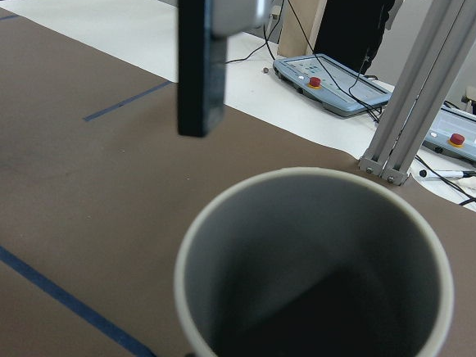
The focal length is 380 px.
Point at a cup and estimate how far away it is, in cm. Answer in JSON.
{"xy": [305, 262], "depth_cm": 16.0}
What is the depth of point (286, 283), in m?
0.166
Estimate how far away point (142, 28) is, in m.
1.168
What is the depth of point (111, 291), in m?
0.333
